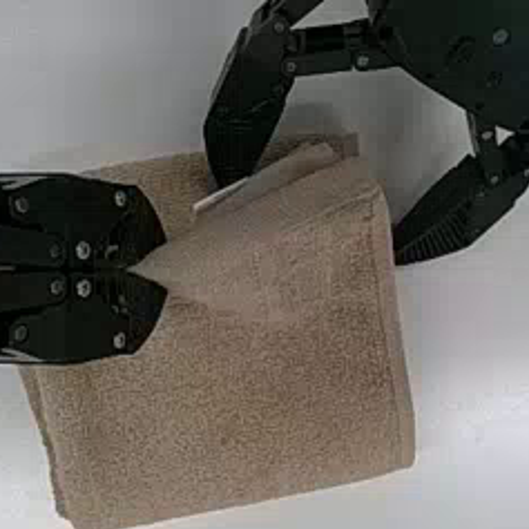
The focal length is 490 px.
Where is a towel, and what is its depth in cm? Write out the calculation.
Pixel: (242, 391)
Edges: (182, 154), (237, 504)
Size in pixels = √((237 - 182)² + (504 - 154)²) = 354 px
True size ≈ 18.9 cm
Depth = focal length · true size / size in pixels = 490 · 18.9 / 354 = 26.2 cm
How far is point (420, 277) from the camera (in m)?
0.30
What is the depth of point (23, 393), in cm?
27.7
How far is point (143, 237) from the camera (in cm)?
19.2
